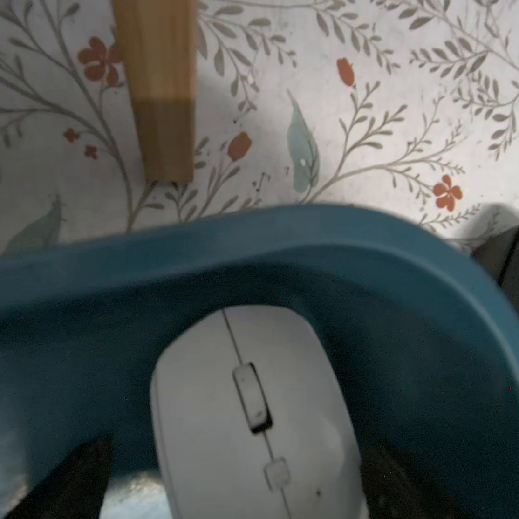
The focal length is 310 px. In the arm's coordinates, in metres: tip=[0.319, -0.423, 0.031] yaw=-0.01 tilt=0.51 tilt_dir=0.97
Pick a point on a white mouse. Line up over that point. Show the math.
White mouse: pixel (256, 445)
Spot straight below the gripper: (230, 456)
Error right in the picture ≈ 0.004 m
Error up in the picture ≈ 0.010 m
Picture right, in the arm's axes = (cos(yaw), sin(yaw)) = (cos(-0.01), sin(-0.01)) = (1.000, -0.010)
Picture up, in the arm's axes = (-sin(yaw), cos(yaw)) = (0.010, 1.000)
Move = error right × picture right + error up × picture up = 0.004 × (1.000, -0.010) + 0.010 × (0.010, 1.000) = (0.004, 0.010) m
Target = tip + move = (0.319, -0.423) + (0.004, 0.010) = (0.323, -0.413) m
Distance to move = √(0.004² + 0.010²) = 0.011 m
Lined up before moving (within 0.02 m)? 0.011 < 0.02, so yes
